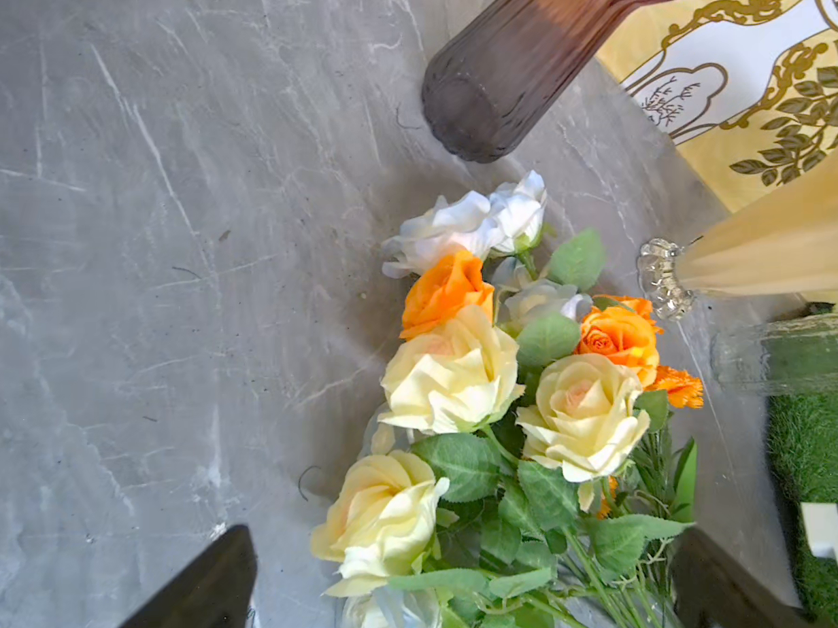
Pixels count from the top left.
> Split the photo with one vertical cut so the soft cream bloom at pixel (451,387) and the orange fabric rose at pixel (683,387) land in different parts: is the orange fabric rose at pixel (683,387) in the left or right part? Answer in JSON.
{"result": "right"}
> If one person said the soft cream bloom is left of the orange fabric rose at pixel (683,387) and another said the orange fabric rose at pixel (683,387) is left of the soft cream bloom, which claim would be right, the first claim or the second claim? Answer in JSON.
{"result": "the first claim"}
